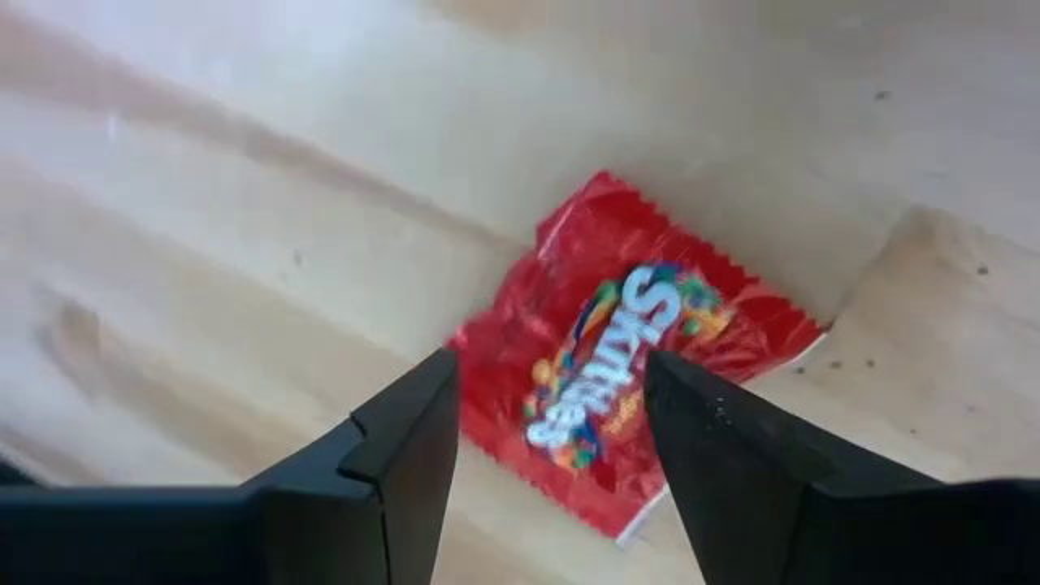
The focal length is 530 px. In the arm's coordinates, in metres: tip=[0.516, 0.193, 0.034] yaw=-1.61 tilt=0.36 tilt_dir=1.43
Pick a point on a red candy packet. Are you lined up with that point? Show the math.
Red candy packet: pixel (623, 290)
Spot straight below the gripper: (591, 341)
Offset right in the image ≈ 0.005 m
Offset up in the image ≈ 0.013 m
Image right, in the arm's axes = (cos(yaw), sin(yaw)) = (cos(-1.61), sin(-1.61)) = (-0.039, -0.999)
Image up, in the arm's axes = (-sin(yaw), cos(yaw)) = (0.999, -0.039)
Move = offset right × image right + offset up × image up = 0.005 × (-0.039, -0.999) + 0.013 × (0.999, -0.039) = (0.013, -0.006) m
Target = tip + move = (0.516, 0.193) + (0.013, -0.006) = (0.529, 0.187) m
Distance to move = √(0.013² + (-0.006)²) = 0.014 m
Lined up (within 0.02 m)? 0.014 < 0.02, so yes
